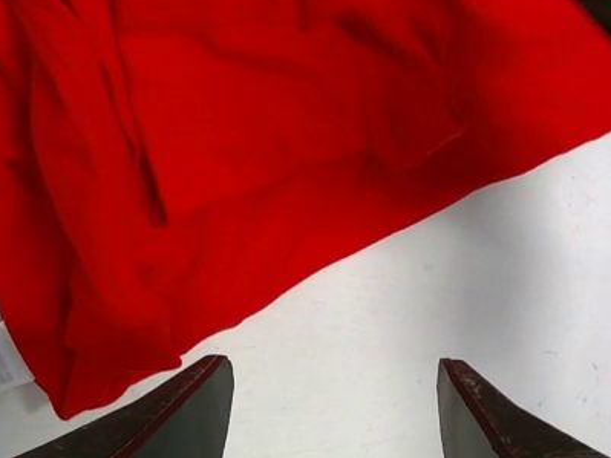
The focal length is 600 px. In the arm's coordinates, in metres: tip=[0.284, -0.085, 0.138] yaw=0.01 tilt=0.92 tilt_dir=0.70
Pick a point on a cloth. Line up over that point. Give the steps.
Cloth: at (184, 121)
Spot straight below the gripper: (163, 293)
Offset right in the picture ~ 0.021 m
Offset up in the picture ~ 0.055 m
Picture right, in the arm's axes = (cos(yaw), sin(yaw)) = (cos(0.01), sin(0.01)) = (1.000, 0.010)
Picture up, in the arm's axes = (-sin(yaw), cos(yaw)) = (-0.010, 1.000)
Move = offset right * picture right + offset up * picture up = 0.021 * (1.000, 0.010) + 0.055 * (-0.010, 1.000) = (0.020, 0.055) m
Target = tip + move = (0.284, -0.085) + (0.020, 0.055) = (0.304, -0.030) m
Length of the move = sqrt(0.020**2 + 0.055**2) = 0.059 m
Lined up to begin with (within 0.02 m)? 0.059 >= 0.02, so no
